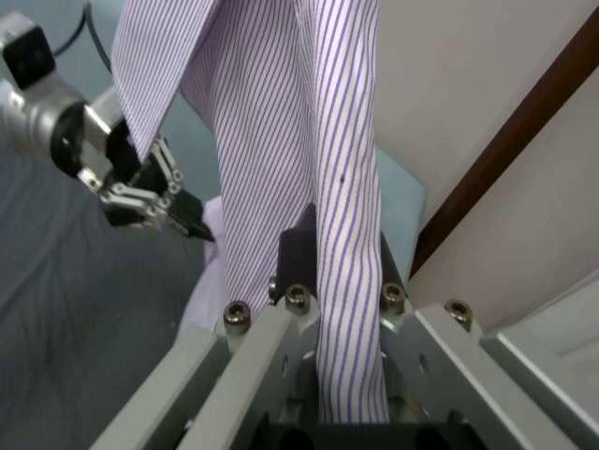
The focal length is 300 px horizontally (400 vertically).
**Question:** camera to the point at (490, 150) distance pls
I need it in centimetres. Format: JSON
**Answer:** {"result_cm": 65.4}

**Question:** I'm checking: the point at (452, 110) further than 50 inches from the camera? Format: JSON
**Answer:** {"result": false}

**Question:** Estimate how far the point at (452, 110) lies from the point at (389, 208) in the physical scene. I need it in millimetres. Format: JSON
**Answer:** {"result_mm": 211}

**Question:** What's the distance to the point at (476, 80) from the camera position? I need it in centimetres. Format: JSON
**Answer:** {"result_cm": 62.3}

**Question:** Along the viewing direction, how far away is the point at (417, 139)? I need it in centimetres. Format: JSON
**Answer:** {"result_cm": 73.4}

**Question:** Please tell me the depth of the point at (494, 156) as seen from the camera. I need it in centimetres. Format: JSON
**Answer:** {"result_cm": 63.9}

